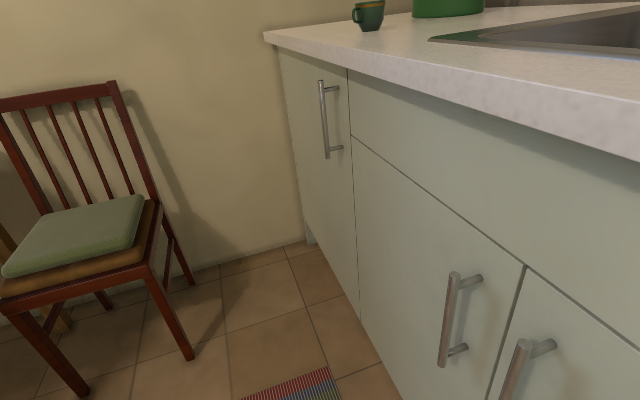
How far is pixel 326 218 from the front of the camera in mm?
1055

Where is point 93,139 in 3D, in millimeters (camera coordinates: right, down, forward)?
(-765, -204, 1100)

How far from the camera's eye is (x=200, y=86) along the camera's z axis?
1.128 m

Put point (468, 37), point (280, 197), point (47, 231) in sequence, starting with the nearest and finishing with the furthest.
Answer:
point (468, 37)
point (47, 231)
point (280, 197)

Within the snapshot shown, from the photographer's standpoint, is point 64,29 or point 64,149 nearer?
point 64,29

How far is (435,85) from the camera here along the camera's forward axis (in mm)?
311

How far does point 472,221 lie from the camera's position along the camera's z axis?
370 millimetres

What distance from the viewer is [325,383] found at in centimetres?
96.9

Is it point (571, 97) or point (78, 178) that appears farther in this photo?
point (78, 178)

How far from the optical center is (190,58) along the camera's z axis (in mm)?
1080

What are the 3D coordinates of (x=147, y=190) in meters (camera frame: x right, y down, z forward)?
(-0.596, -0.033, 1.124)

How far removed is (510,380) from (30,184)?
1311 millimetres

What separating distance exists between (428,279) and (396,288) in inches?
5.62

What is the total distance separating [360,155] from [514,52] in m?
0.352

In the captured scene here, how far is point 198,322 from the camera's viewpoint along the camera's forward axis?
1.217 metres

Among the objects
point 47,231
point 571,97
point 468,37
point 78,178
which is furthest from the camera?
point 78,178

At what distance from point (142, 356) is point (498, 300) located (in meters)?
1.184

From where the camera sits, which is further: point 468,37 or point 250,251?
point 250,251

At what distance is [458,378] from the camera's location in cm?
49.0

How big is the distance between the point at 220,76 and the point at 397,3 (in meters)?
0.706

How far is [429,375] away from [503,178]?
1.435 ft

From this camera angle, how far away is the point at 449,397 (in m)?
0.534

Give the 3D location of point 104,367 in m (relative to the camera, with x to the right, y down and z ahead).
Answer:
(-0.725, 0.563, 1.095)
